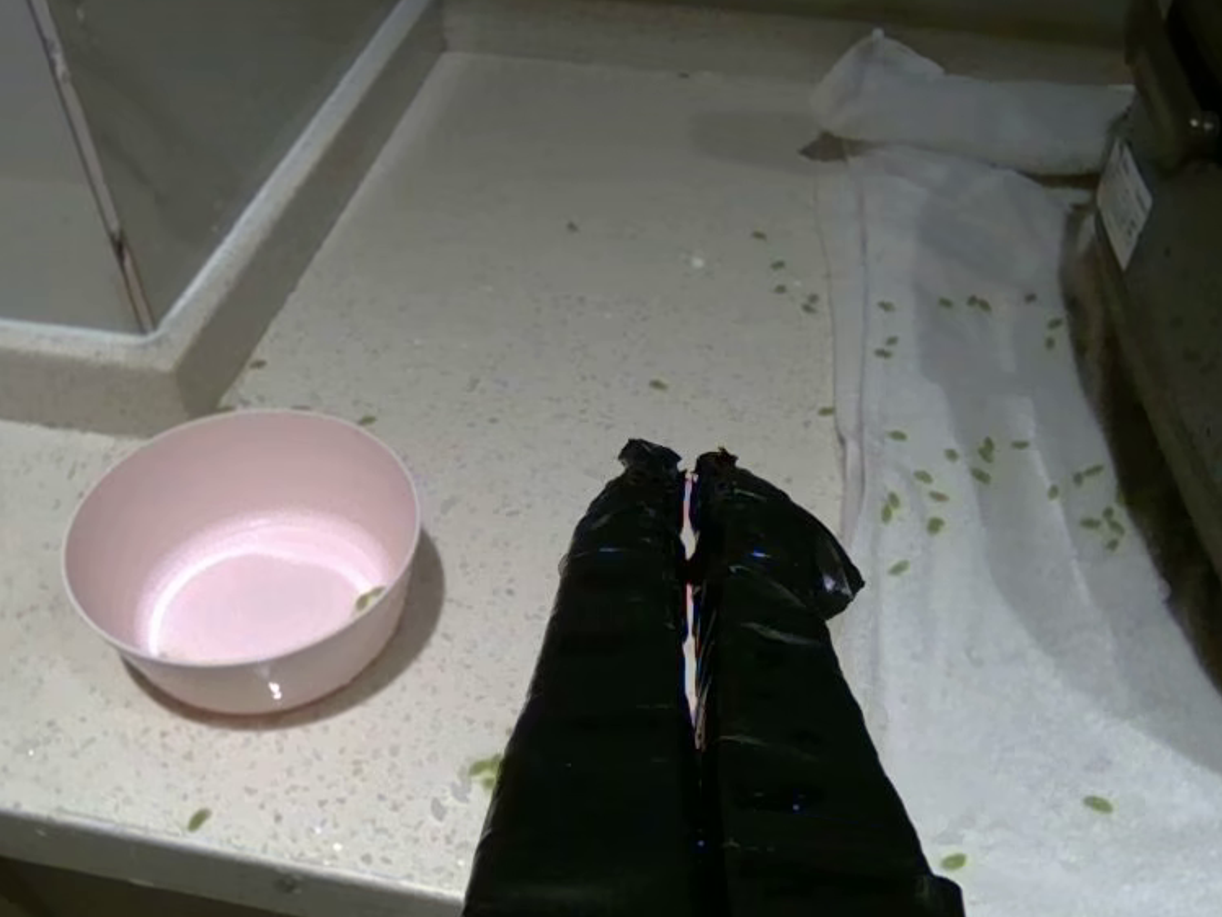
### need width of the pink bowl at (240, 539)
4.7 inches

